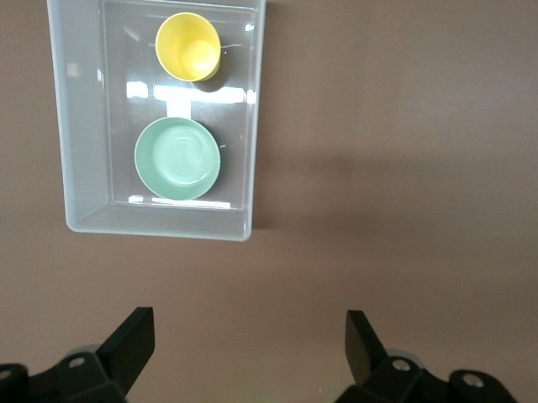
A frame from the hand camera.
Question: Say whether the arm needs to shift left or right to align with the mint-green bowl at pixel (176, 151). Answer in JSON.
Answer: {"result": "left"}

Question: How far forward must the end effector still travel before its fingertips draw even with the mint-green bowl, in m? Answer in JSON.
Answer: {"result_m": 0.346}

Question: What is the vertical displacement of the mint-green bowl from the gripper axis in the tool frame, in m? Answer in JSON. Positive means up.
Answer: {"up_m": 0.115}

